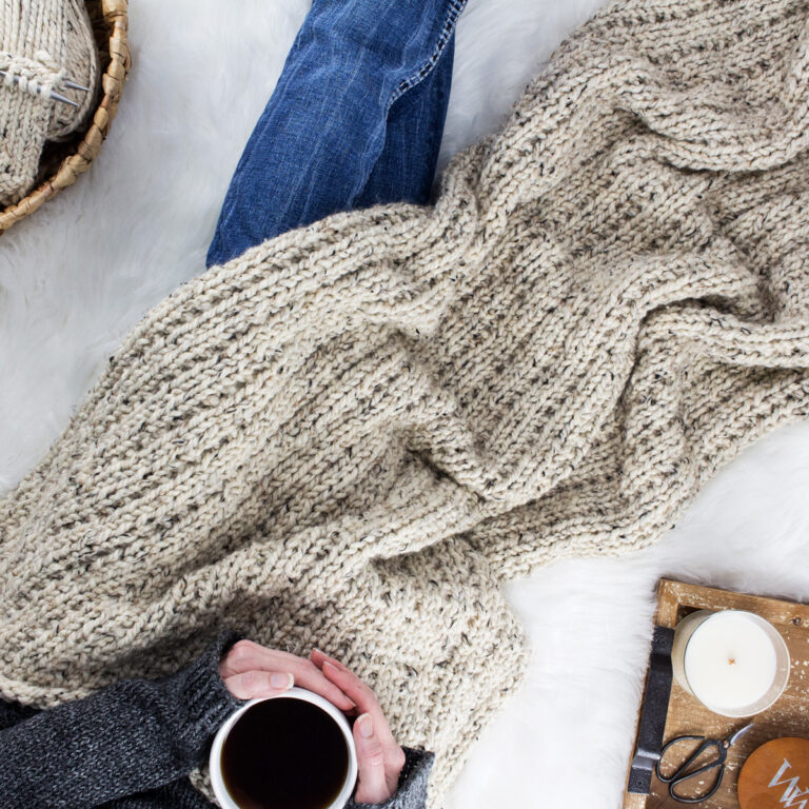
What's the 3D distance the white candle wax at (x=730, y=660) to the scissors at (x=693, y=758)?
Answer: 3.9 inches
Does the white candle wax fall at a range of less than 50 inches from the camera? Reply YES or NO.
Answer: YES
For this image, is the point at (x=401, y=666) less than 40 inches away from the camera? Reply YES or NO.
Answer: YES
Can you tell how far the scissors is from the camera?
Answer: 33.6 inches
